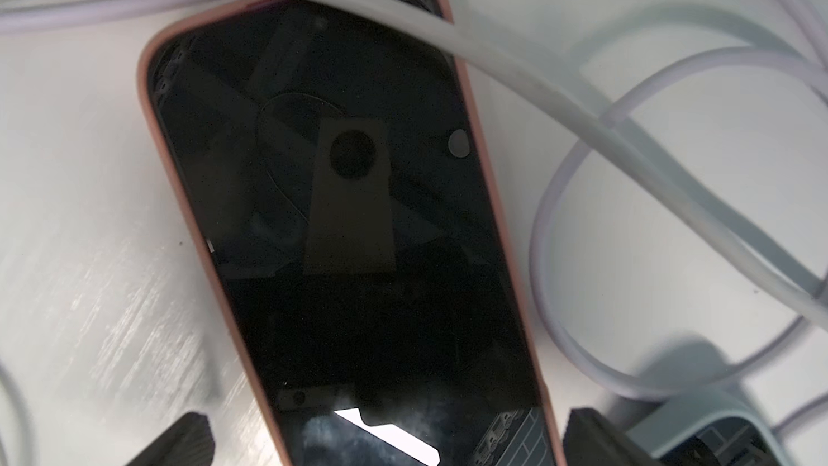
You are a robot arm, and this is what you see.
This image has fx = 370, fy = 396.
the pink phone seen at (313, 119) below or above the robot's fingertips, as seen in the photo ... Above.
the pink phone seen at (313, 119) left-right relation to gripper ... Left.
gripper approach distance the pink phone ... 3.0 centimeters.
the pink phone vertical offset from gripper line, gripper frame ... Up: 6.1 centimeters.
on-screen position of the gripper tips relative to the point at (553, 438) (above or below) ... Above.
